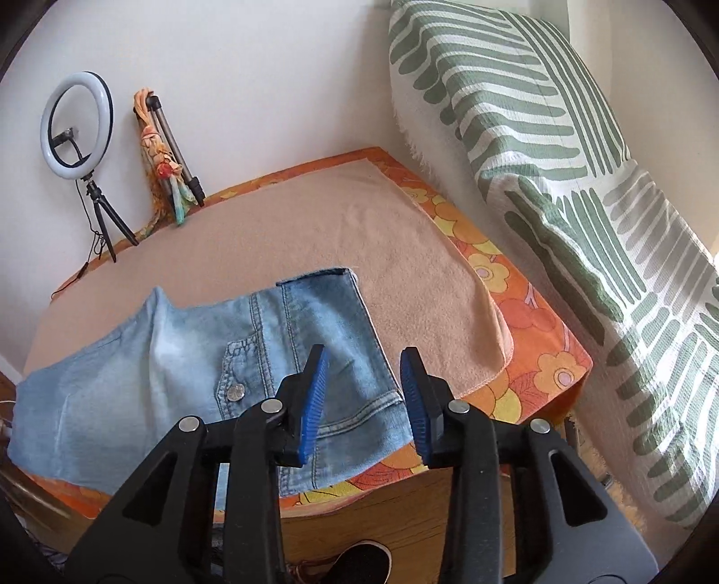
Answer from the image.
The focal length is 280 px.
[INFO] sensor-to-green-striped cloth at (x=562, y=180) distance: 39.0 centimetres
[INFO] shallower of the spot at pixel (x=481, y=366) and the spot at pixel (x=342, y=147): The spot at pixel (x=481, y=366)
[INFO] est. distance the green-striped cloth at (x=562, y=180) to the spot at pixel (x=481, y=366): 41.4 centimetres
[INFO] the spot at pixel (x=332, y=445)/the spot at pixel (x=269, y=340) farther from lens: The spot at pixel (x=269, y=340)
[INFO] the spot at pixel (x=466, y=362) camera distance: 22.9 centimetres
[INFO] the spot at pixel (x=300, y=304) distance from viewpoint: 26.2 centimetres
